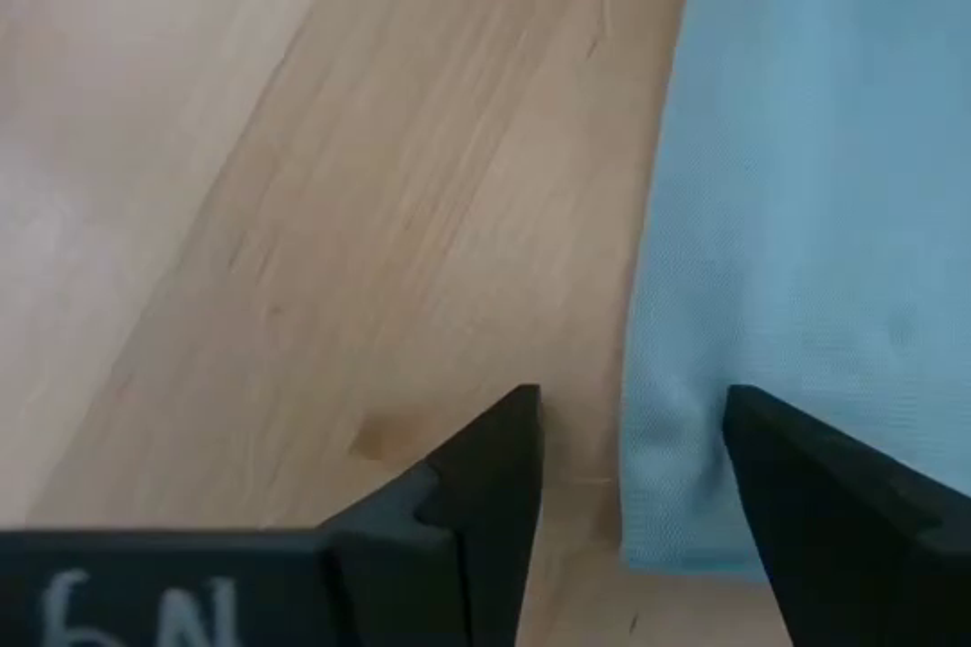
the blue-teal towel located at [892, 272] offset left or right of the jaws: Right: 0.05 m.
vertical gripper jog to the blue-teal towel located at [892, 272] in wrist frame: Up: 0.03 m.
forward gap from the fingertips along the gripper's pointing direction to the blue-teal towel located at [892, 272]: 0.01 m.
